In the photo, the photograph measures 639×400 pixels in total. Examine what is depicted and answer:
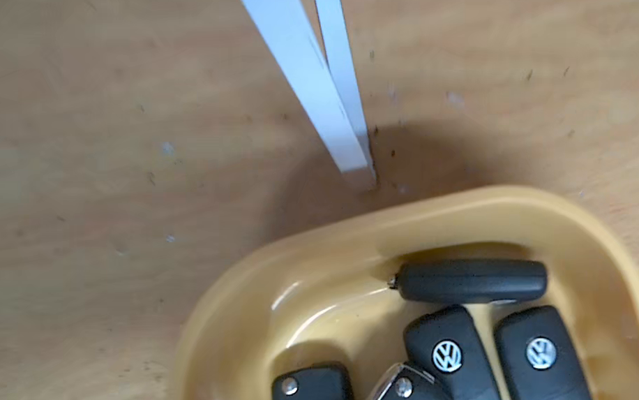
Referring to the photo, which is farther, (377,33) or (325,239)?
(377,33)

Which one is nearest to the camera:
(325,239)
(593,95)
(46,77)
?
(325,239)

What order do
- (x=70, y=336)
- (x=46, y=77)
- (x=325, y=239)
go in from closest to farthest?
(x=325, y=239) < (x=70, y=336) < (x=46, y=77)

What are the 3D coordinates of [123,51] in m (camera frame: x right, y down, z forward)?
(-0.088, -0.065, 0.277)

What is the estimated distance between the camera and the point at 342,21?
0.836ft

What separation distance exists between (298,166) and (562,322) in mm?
142

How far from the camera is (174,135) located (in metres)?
0.26

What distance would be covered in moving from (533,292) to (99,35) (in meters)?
0.24

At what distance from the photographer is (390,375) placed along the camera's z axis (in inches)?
7.35

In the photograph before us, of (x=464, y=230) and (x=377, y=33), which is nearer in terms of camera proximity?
(x=464, y=230)

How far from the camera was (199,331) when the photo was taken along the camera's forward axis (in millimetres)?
171

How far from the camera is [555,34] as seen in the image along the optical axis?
23.0 cm

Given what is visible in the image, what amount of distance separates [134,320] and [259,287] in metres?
0.09

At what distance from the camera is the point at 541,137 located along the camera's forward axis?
219mm

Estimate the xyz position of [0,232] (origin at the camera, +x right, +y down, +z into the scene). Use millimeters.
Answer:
(-139, 17, 267)

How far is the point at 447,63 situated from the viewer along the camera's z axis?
239 millimetres

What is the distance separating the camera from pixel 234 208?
245 millimetres

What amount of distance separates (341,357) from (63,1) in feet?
0.70

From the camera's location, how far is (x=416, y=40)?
0.24 metres

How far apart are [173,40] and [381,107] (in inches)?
4.19

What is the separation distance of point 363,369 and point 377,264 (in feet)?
0.15

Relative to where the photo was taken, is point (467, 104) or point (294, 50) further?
point (467, 104)

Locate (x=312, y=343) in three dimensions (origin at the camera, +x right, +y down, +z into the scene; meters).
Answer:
(-0.002, 0.062, 0.220)
